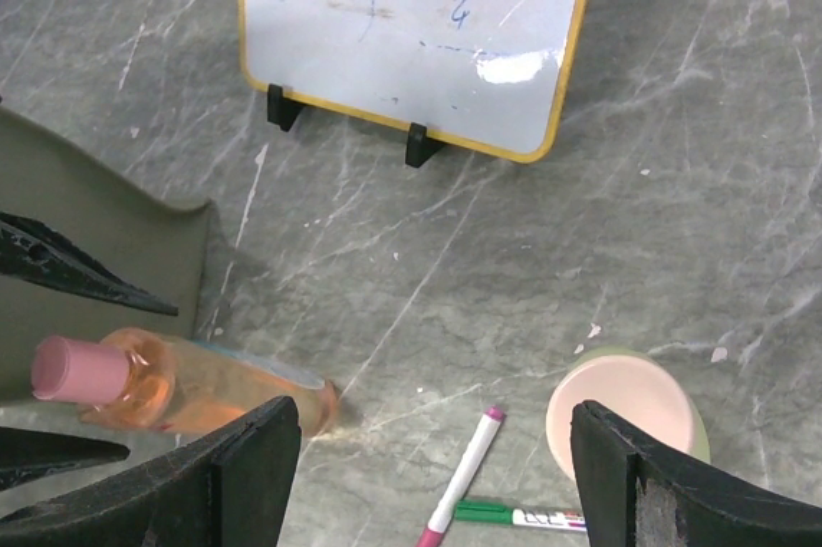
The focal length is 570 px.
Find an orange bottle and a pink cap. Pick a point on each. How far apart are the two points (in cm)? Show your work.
Orange bottle: at (137, 379), depth ≈ 28.4 cm
Pink cap: at (76, 372), depth ≈ 26.0 cm
Offset across the image ≈ 1.6 cm
Depth offset = 28.4 - 26.0 = 2.4 cm
Distance = √(offset across the image² + depth offset²) = √(1.6² + 2.4²) = 2.9 cm
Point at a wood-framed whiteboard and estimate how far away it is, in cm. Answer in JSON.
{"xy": [476, 71], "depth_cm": 38.7}
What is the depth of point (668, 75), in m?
0.392
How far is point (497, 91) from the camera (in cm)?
38.4
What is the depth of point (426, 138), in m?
0.417
